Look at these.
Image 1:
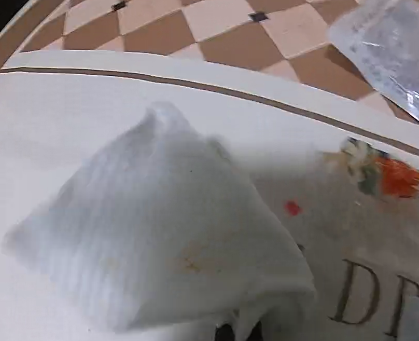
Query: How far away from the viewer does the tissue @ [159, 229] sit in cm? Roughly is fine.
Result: Its depth is about 14 cm.
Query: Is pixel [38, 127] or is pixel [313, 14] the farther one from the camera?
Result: Pixel [313, 14] is the farther one.
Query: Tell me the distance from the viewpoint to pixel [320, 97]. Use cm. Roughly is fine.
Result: 20 cm.
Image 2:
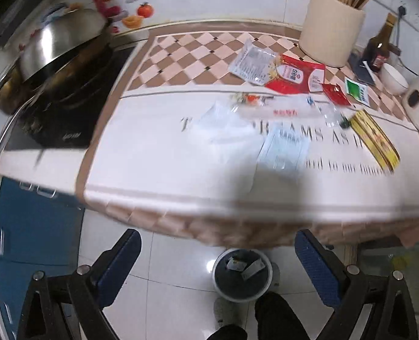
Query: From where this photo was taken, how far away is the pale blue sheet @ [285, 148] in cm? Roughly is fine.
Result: It's roughly 32 cm from the lens.
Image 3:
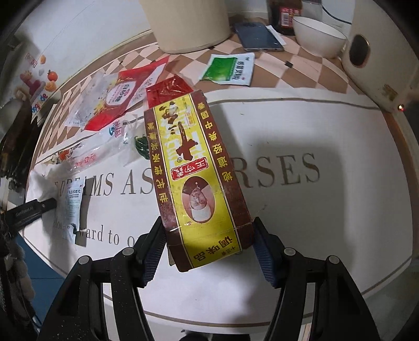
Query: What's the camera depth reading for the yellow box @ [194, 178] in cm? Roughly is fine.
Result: Somewhere near 11 cm.
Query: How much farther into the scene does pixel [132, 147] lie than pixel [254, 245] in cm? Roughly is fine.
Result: About 8 cm.
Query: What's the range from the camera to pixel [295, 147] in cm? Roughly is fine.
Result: Looks like 14 cm.
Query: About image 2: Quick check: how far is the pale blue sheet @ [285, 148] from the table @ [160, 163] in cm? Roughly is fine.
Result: Straight line: 23 cm.
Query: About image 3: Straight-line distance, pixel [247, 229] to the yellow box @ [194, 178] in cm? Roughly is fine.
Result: It comes to 5 cm.
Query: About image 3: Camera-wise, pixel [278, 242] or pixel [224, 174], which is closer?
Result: pixel [278, 242]
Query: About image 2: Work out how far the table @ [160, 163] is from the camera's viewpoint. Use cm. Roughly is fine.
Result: 33 cm or so.
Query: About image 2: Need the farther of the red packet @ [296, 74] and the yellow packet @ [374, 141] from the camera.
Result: The farther one is the red packet.
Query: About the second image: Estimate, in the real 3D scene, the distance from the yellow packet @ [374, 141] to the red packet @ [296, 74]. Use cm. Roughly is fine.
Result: I'd say 26 cm.
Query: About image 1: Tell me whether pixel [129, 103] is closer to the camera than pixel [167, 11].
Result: yes
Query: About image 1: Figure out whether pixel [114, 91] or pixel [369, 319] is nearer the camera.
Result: Pixel [369, 319] is the nearer one.
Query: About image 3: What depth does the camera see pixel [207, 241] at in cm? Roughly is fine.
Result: About 10 cm.
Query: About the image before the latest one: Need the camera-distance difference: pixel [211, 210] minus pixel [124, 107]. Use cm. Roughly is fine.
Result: Around -11 cm, I think.
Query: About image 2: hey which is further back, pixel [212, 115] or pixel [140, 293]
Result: Pixel [140, 293] sits farther back.
